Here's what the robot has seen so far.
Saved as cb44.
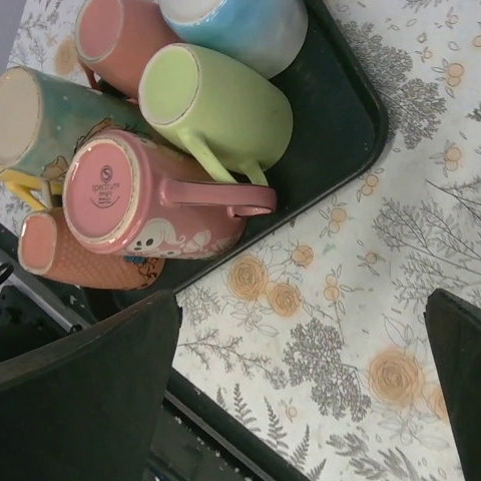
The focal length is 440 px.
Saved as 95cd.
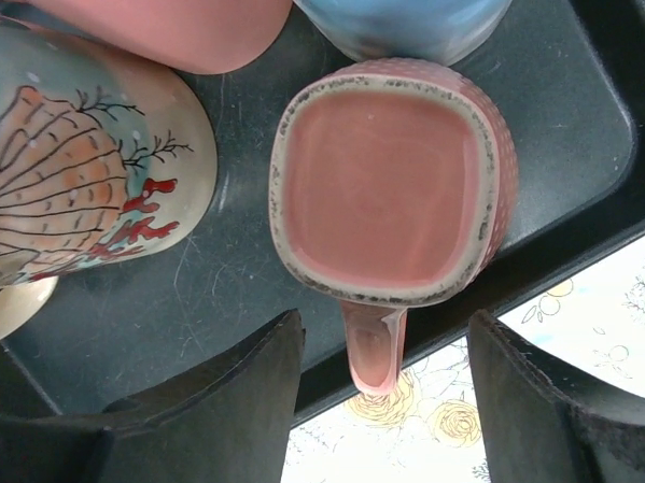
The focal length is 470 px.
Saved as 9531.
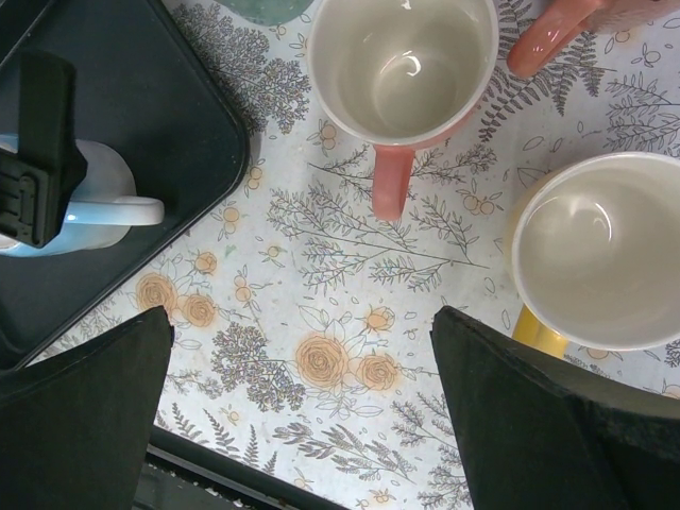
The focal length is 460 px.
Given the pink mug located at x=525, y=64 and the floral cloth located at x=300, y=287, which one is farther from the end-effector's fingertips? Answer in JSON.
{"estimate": "floral cloth"}
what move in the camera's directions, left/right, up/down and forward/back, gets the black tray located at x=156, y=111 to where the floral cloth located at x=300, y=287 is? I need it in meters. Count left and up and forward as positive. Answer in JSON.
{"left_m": -0.111, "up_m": -0.135, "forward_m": -0.016}
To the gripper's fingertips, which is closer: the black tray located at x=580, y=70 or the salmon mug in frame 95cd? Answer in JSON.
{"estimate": "salmon mug"}
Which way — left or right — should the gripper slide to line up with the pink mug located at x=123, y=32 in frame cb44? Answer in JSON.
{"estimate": "left"}
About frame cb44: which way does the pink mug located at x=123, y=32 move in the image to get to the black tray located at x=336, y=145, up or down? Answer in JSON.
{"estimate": "down"}
